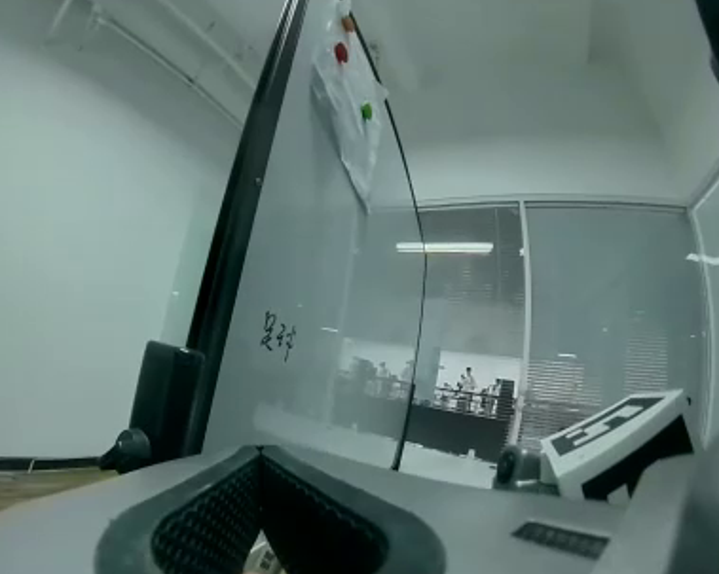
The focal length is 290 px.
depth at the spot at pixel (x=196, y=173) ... 82 inches.
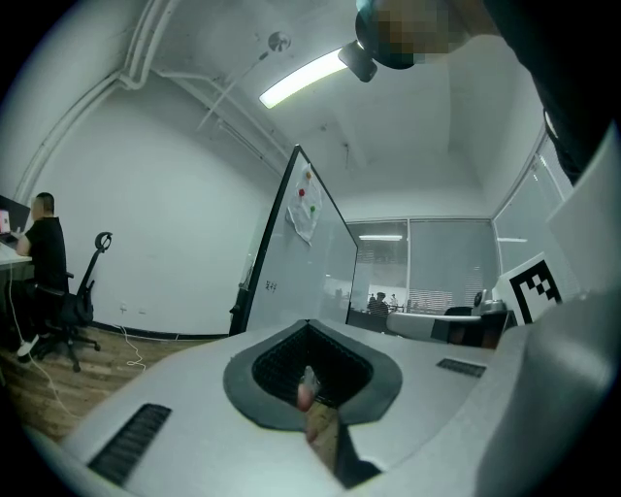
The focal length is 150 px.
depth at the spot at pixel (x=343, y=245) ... 41 inches.
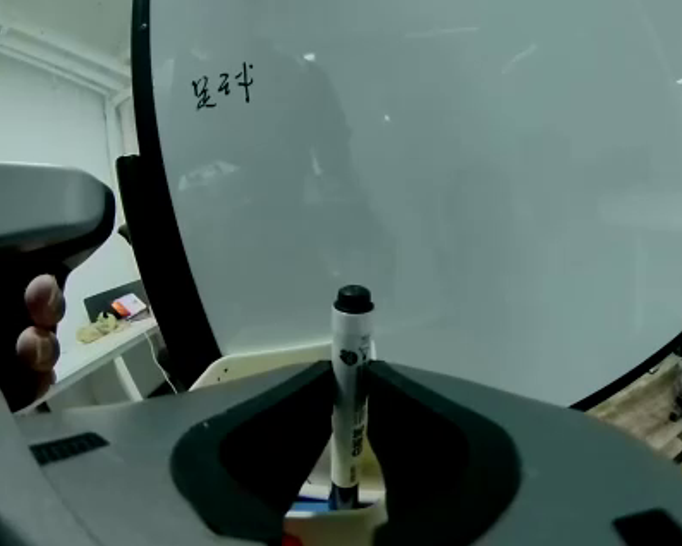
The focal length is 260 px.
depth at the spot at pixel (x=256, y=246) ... 7 inches.
